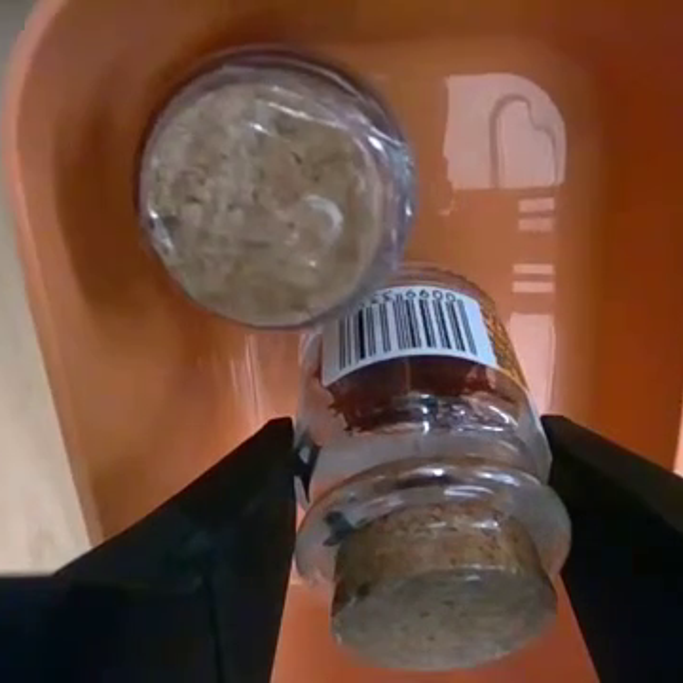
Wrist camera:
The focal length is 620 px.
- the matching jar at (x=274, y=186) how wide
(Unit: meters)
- Roughly 0.036 m.
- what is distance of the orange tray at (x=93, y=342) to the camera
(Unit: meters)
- 0.096 m.
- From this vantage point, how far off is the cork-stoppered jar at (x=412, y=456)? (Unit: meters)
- Approximately 0.082 m.
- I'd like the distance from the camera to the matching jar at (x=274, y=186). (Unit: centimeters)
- 7.9 cm.
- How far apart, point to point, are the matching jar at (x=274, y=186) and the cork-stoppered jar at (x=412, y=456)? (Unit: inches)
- Just about 1.5 in.
